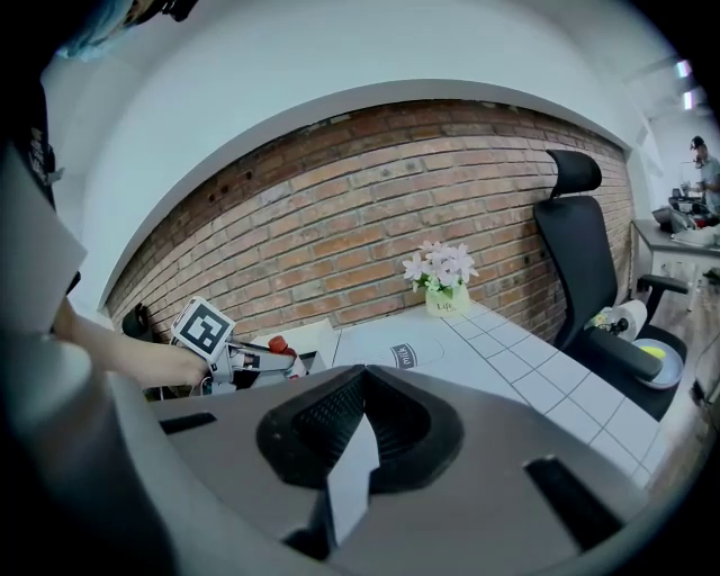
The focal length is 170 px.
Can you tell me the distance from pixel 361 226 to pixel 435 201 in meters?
0.253

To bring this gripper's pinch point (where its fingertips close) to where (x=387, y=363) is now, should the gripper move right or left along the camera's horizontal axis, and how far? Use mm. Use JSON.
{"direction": "right", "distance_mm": 57}

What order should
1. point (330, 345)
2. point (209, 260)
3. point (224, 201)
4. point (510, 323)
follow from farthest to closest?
point (209, 260) → point (224, 201) → point (330, 345) → point (510, 323)

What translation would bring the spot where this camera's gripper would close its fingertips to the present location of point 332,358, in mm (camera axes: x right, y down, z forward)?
(-70, 131, 292)

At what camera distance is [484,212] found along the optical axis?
48.8 centimetres

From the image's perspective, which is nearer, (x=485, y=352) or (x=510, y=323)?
(x=485, y=352)

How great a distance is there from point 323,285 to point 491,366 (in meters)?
0.492

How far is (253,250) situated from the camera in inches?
21.07

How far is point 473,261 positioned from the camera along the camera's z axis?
364 mm

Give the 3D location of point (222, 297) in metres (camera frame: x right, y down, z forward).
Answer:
(-0.574, 0.054, 0.575)

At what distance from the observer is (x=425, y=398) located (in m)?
0.064

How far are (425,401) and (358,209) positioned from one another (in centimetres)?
52.5

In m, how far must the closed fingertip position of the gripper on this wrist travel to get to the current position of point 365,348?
0.331

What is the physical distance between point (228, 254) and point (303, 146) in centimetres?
47.1

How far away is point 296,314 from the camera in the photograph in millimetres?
576

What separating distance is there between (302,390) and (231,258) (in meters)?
0.680

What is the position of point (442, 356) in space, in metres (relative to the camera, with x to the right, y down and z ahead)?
(0.155, 0.140, 0.301)

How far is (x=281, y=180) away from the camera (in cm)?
48.6

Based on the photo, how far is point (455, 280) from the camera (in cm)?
35.6

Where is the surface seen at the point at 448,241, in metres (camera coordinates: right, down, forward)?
(0.276, -0.141, 0.513)

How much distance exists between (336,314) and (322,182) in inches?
17.21

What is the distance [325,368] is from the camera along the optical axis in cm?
34.0

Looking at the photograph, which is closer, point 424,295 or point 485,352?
point 485,352

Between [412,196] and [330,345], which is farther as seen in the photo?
[412,196]

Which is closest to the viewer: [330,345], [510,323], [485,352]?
[485,352]

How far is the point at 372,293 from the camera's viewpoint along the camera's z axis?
55.3 centimetres

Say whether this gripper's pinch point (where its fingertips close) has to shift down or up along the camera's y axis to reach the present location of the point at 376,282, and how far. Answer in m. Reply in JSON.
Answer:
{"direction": "up", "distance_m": 0.058}
